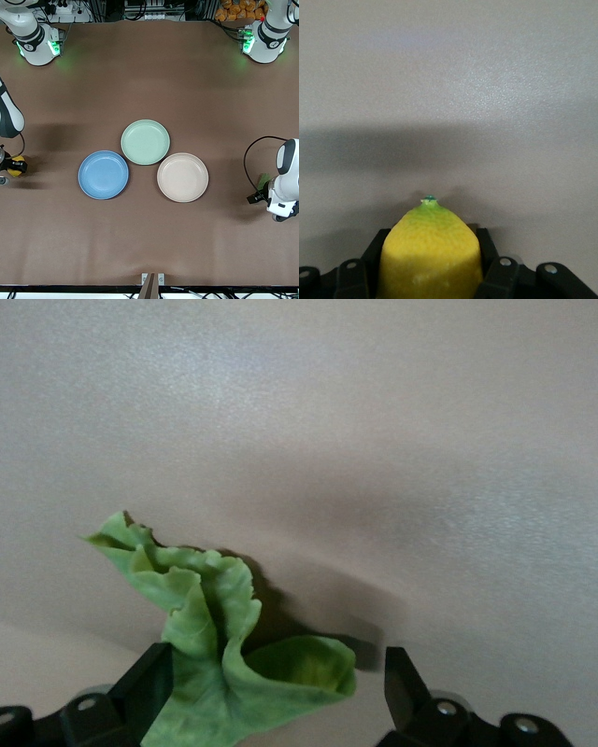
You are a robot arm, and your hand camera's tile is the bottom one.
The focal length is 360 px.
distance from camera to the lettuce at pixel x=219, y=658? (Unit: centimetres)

The lettuce at pixel x=219, y=658 sits about 14.6 cm away.

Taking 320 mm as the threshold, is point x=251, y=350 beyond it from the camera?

nope

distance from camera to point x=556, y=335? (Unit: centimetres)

Point x=556, y=335 sits about 12.2 cm away.

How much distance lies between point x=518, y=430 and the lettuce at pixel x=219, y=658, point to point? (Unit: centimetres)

About 14.3 cm, straight-line.

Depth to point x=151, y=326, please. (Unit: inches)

About 5.0 in.

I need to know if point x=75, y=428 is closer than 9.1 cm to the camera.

nope

